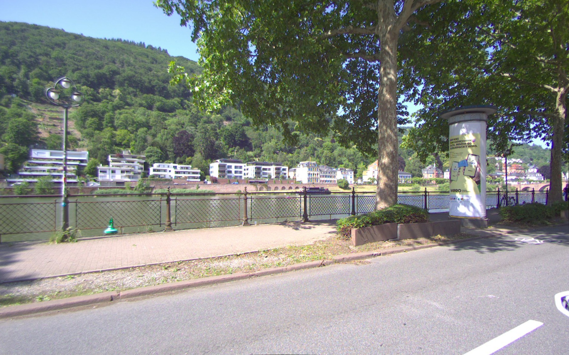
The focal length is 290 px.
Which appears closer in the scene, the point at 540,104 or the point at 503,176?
the point at 503,176

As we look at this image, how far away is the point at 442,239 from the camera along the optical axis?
321 inches

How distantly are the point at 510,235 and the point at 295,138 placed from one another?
287 inches

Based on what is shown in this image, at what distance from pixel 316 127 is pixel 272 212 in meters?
7.66

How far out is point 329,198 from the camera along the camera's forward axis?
11.9 meters

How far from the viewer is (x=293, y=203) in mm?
11177

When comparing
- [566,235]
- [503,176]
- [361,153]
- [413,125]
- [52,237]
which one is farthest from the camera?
[413,125]

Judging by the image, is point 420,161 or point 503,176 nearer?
point 503,176

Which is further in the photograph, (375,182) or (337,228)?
(375,182)

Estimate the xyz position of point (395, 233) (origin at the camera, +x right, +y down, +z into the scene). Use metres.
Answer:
(2.93, 1.41, 7.87)

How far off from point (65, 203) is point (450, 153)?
12704mm

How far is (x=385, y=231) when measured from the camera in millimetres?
7680

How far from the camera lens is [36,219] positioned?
731 centimetres

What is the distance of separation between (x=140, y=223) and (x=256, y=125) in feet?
15.2

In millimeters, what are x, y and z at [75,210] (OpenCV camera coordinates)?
(-5550, 774, 7671)

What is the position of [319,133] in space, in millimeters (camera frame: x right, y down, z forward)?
(1991, -2732, 17830)

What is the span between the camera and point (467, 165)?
35.3 feet

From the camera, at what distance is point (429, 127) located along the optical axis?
63.2 ft

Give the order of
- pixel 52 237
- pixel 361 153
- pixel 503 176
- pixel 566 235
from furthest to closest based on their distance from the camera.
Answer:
1. pixel 503 176
2. pixel 361 153
3. pixel 566 235
4. pixel 52 237

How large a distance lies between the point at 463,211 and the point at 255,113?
8.35 metres

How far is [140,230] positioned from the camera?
27.7 feet

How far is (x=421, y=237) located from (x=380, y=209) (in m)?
1.45

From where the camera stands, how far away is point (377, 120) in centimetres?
898
